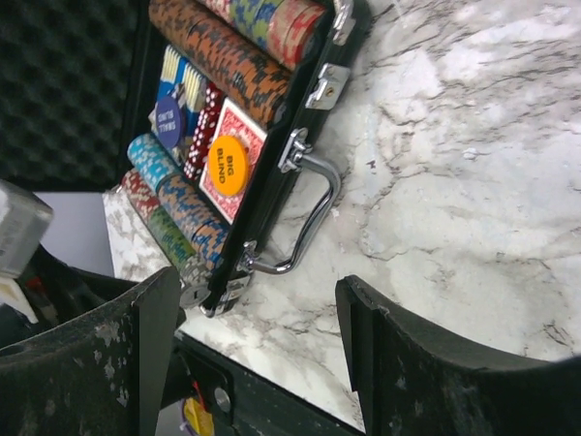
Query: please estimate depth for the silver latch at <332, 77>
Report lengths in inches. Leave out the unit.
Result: 9
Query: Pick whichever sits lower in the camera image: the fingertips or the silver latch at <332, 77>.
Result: the fingertips
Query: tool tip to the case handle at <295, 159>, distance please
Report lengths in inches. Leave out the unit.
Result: 5
